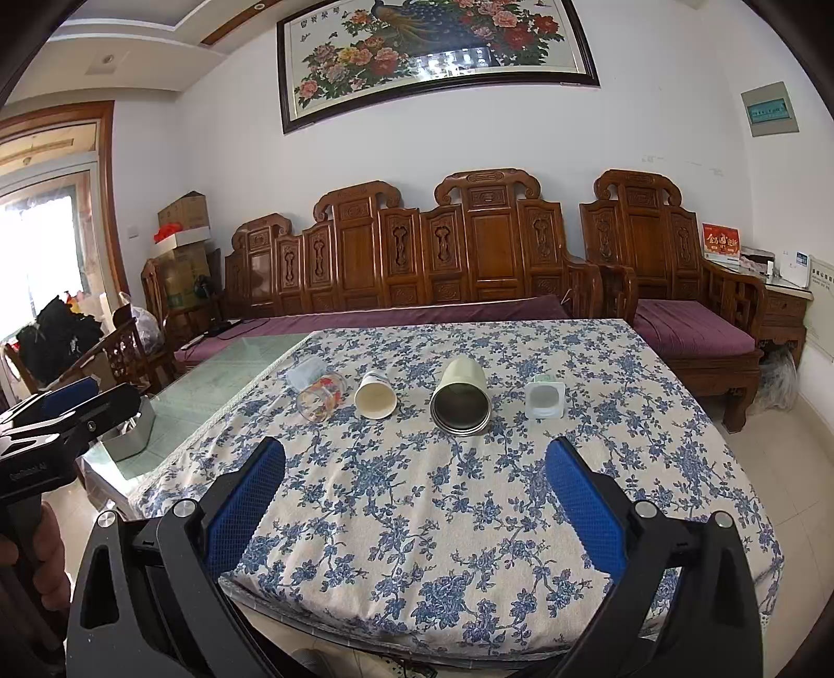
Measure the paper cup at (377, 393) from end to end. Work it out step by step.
True span: about 7.9 cm
Opposite edges: (366, 417), (386, 377)
Apparent span = sqrt((386 - 366)^2 + (417 - 377)^2) = 45 px
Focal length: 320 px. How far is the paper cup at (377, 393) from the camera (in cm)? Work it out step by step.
Distance from the camera = focal length * true span / apparent span = 320 * 7.9 / 45 = 56.2 cm
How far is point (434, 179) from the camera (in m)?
1.477
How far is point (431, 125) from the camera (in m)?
1.360
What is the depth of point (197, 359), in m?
1.391
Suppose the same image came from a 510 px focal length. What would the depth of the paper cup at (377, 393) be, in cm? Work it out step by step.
Distance from the camera = focal length * true span / apparent span = 510 * 7.9 / 45 = 89.5 cm
